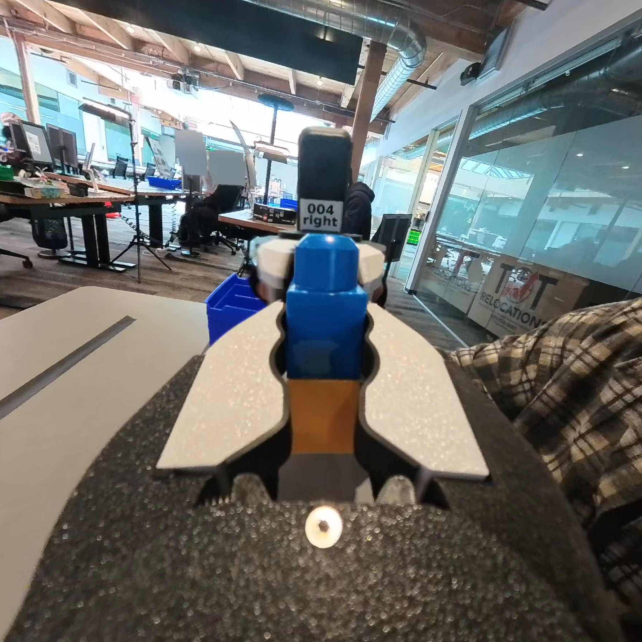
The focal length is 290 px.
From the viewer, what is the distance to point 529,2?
2.445 meters

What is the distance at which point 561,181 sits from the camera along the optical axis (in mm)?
2421

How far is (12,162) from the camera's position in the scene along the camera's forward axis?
2.523 m

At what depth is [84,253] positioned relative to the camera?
3.134 meters

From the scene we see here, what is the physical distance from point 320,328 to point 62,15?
8.294 m

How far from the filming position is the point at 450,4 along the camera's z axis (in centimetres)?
310.0

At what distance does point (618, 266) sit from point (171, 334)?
265.5 cm

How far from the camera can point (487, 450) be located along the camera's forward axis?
65 millimetres

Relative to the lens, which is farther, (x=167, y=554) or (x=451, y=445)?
(x=451, y=445)

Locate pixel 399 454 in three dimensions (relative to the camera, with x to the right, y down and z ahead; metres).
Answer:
(0.018, 0.031, 0.065)

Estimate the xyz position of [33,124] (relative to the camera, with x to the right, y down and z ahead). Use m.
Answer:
(-2.427, -1.649, 2.562)

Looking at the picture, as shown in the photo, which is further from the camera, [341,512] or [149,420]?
[149,420]

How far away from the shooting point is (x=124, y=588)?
0.137 ft

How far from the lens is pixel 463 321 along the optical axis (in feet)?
11.626

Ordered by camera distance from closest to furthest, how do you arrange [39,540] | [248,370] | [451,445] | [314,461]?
[451,445] → [248,370] → [39,540] → [314,461]

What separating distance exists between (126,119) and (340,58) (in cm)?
251.6

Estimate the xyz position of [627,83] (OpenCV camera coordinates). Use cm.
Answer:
(211.2, -162.7, 200.0)

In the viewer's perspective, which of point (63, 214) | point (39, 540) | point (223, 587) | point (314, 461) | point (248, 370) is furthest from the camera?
point (63, 214)

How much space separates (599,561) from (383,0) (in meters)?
4.422

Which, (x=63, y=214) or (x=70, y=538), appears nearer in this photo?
(x=70, y=538)

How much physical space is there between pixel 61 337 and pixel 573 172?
330.5 cm

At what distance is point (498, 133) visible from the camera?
3158 millimetres

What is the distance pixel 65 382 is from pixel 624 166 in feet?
10.205
